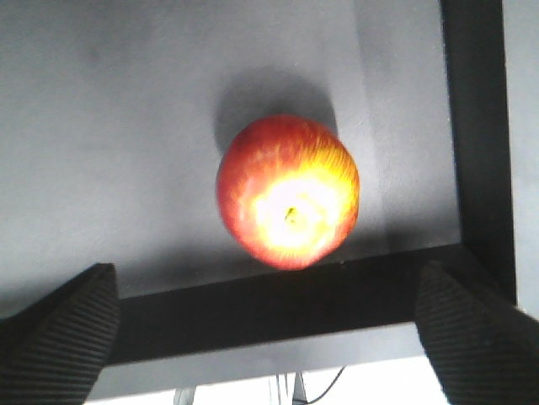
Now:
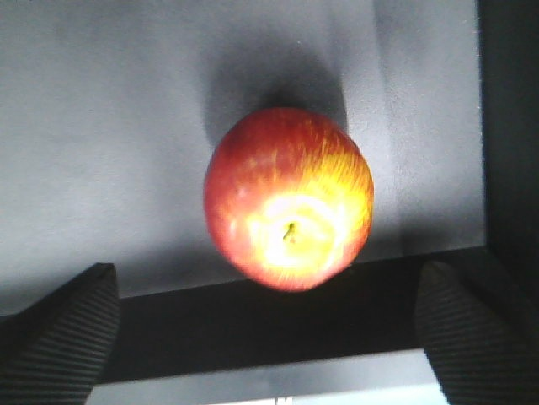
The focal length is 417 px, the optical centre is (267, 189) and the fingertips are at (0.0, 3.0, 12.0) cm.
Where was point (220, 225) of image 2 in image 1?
[231, 208]
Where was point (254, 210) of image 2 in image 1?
[261, 193]
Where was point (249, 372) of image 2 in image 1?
[253, 349]
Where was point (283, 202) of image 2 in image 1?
[284, 186]
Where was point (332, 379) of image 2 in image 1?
[327, 353]
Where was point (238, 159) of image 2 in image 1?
[247, 153]
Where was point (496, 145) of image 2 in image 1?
[464, 151]
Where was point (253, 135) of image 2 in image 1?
[259, 134]
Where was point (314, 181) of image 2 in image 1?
[310, 170]
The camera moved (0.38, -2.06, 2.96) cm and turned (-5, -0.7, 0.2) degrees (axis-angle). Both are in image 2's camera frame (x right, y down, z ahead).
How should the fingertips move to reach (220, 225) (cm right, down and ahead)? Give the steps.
In image 1: (231, 208)
Lens distortion: small
With the camera's turn undone = (231, 208) rotated by (5, 0.7, -0.2) degrees = (236, 172)
Shift in y = 172 - 225 = -53 px
Pixels from centre = 172 - 189 = -17 px
Depth = (focal length × move down - pixels from centre × move ahead) / shift = (417 × (-2.06) - (-17) × 2.96) / (-53) = (-859.02 - (-50.32)) / (-53) = -808.7 / (-53) = 15.3 cm
Right of the camera = (x - centre x) × depth / focal length = (220 - 267) × 15.3 / 417 = -1.7 cm
Down from the camera = (y - centre y) × depth / focal length = (225 - 189) × 15.3 / 417 = 1.3 cm
Offset = (right, down, depth) - fingertips = (-1.7, 1.3, 15.3) - (0.0, 3.0, 12.0) = (-1.7, -1.7, 3.3) cm
Between the fingers? no
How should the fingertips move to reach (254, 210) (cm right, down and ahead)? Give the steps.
In image 1: (261, 193)
Lens distortion: small
With the camera's turn undone = (261, 193) rotated by (5, 0.7, -0.2) degrees = (266, 157)
Shift in y = 157 - 210 = -53 px
Pixels from centre = 157 - 189 = -32 px
Depth = (focal length × move down - pixels from centre × move ahead) / shift = (417 × (-2.06) - (-32) × 2.96) / (-53) = (-859.02 - (-94.72)) / (-53) = -764.3 / (-53) = 14.4 cm
Right of the camera = (x - centre x) × depth / focal length = (254 - 267) × 14.4 / 417 = -0.4 cm
Down from the camera = (y - centre y) × depth / focal length = (210 - 189) × 14.4 / 417 = 0.7 cm
Offset = (right, down, depth) - fingertips = (-0.4, 0.7, 14.4) - (0.0, 3.0, 12.0) = (-0.4, -2.3, 2.4) cm
Between the fingers? no
